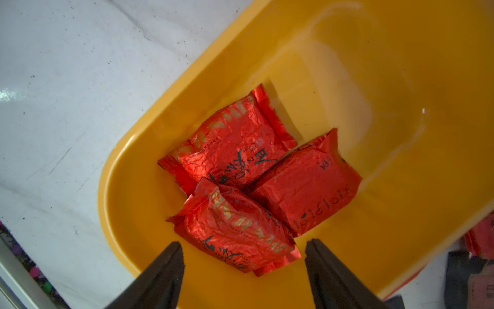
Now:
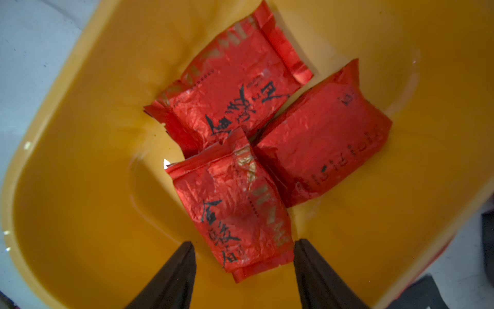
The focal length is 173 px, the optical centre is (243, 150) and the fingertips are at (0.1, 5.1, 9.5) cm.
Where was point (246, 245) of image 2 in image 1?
[248, 256]
